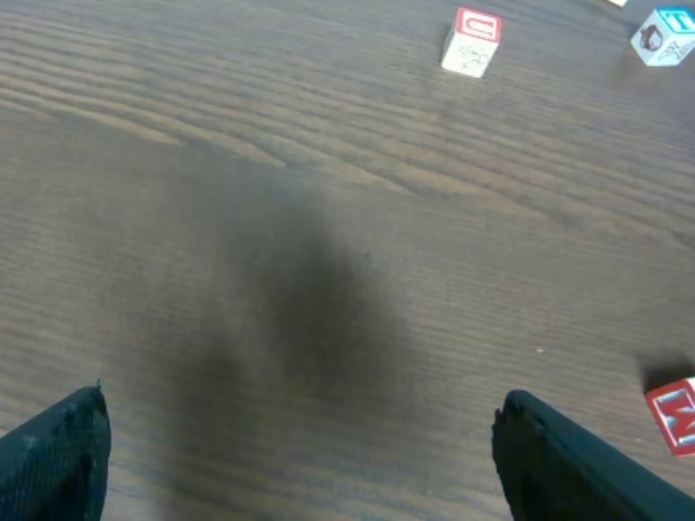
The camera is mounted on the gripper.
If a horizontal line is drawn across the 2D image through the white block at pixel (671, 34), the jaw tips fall below it.
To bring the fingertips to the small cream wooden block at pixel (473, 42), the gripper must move 112 mm to the right, 32 mm up and 296 mm forward.
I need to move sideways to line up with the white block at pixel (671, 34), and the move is 268 mm to the right.
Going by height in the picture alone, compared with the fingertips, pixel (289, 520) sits lower.
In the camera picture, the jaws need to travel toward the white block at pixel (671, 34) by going up.
